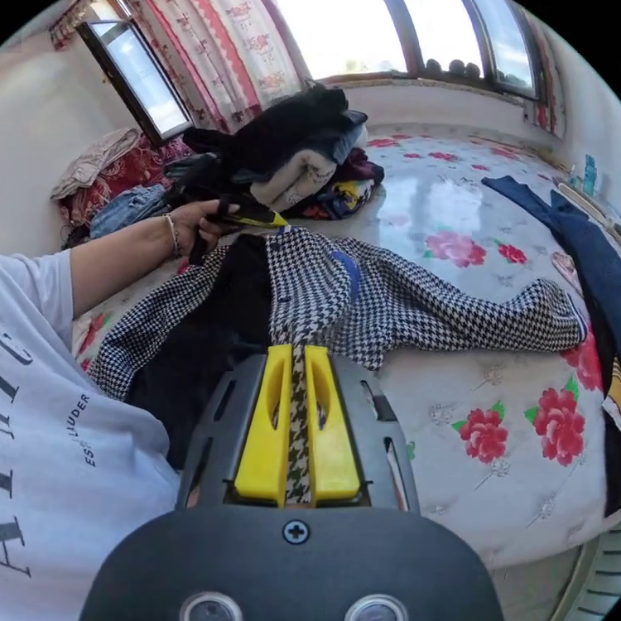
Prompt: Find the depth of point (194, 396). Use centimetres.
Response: That's 32.3 cm.

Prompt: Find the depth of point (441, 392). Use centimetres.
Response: That's 27.8 cm.

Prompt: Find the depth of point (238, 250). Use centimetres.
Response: That's 47.1 cm.

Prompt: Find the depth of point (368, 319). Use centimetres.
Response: That's 33.7 cm.

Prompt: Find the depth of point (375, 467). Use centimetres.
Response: That's 5.8 cm.

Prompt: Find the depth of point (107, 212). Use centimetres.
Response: That's 58.7 cm.

